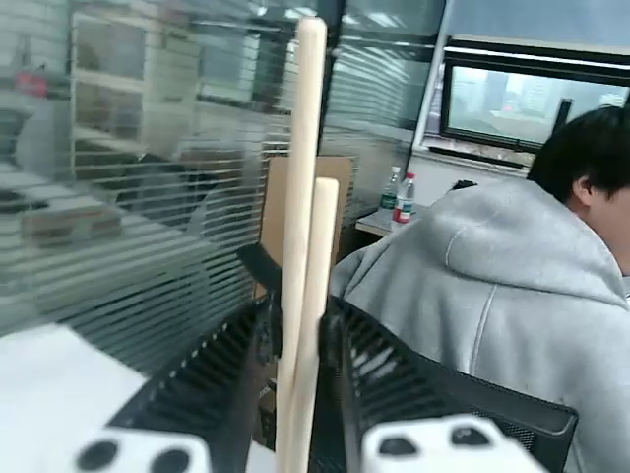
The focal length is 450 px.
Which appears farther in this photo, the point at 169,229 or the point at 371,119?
the point at 371,119

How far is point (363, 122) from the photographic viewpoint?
1589mm

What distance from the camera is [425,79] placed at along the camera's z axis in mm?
2036

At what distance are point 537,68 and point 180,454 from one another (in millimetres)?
2304

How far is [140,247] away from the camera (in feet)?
2.749

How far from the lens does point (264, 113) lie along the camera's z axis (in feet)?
3.420

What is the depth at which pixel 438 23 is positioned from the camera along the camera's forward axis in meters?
1.991

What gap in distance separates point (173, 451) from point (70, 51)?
72.3cm

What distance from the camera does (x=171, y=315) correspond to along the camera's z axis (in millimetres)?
930

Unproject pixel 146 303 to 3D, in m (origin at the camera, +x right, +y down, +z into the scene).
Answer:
(-0.315, 0.141, 0.866)

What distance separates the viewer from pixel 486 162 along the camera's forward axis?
7.144 ft

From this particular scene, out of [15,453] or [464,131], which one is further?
[464,131]

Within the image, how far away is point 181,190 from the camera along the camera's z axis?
88.9 cm

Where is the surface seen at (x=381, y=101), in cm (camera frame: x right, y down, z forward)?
(26.7, -47.9, 166.7)

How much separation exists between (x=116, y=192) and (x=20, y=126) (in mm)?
183

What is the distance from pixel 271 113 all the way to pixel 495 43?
144.0 centimetres

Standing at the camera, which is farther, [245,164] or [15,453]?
[245,164]
